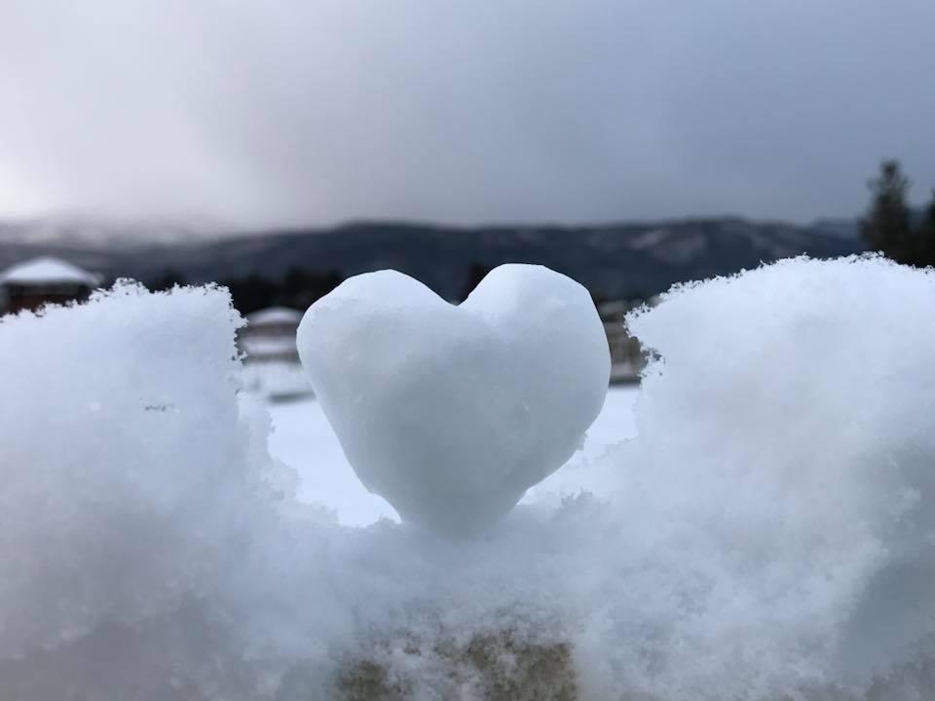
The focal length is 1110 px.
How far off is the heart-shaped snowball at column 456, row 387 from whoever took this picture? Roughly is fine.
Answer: ~0.32 m
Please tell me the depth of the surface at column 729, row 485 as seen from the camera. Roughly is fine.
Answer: ~0.32 m
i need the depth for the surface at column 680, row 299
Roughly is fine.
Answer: ~0.34 m
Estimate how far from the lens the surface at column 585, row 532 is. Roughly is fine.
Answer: ~0.32 m
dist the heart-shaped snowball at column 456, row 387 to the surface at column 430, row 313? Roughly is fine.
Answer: ~0.02 m
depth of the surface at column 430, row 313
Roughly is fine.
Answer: ~0.32 m
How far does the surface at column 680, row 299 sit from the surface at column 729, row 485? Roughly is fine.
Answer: ~0.06 m
